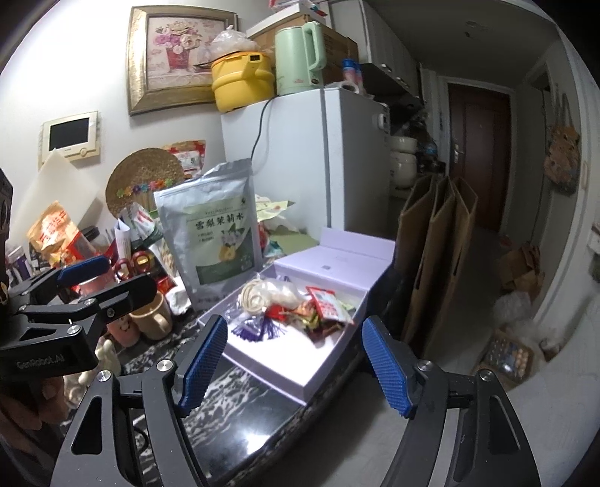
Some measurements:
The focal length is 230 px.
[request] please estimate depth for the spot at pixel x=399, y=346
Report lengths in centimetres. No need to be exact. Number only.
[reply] 9
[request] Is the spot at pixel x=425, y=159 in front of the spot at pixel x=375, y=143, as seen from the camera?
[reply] no
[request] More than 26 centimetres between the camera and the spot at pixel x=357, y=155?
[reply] yes
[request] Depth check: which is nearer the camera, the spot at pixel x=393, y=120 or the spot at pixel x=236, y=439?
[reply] spot at pixel x=236, y=439
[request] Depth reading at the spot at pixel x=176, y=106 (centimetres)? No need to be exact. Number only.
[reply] 65
